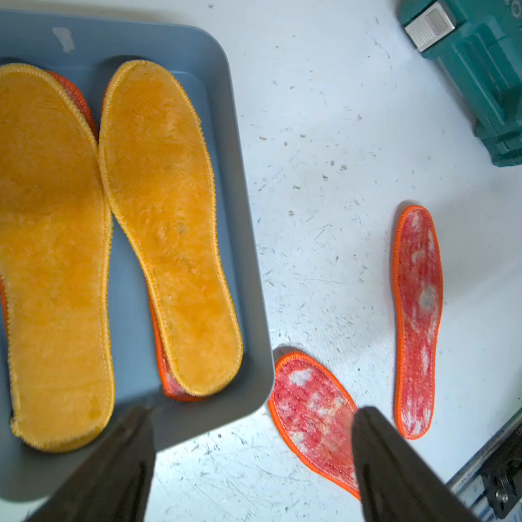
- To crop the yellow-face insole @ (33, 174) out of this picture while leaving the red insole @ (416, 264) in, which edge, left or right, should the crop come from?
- left
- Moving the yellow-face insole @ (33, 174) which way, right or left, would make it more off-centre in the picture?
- left
